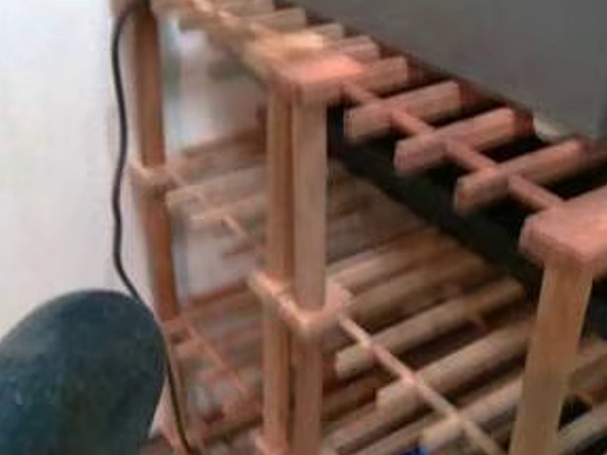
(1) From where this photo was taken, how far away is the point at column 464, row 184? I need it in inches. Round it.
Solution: 18
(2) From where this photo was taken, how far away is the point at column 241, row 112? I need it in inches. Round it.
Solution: 32
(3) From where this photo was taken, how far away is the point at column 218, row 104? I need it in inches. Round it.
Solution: 31
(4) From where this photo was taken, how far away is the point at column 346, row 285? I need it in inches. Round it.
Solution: 25
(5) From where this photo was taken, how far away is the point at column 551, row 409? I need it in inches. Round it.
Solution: 17
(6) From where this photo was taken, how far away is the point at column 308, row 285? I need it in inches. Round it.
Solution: 24
